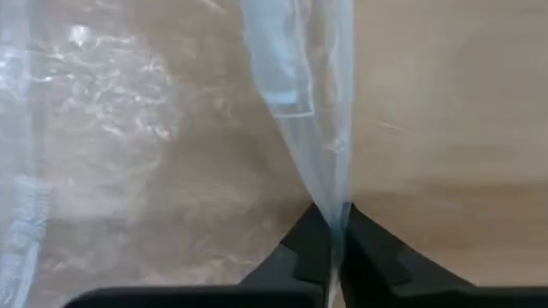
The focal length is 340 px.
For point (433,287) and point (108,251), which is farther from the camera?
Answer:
point (108,251)
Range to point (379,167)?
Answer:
9.7 centimetres
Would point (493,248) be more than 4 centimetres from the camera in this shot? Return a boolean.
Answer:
true
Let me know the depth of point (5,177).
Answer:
10.0 centimetres
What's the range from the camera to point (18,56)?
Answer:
9.0 centimetres
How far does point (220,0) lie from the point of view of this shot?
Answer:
8.8 centimetres
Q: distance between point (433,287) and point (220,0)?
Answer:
8.1 centimetres
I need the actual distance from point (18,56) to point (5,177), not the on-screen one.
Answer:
3.4 centimetres
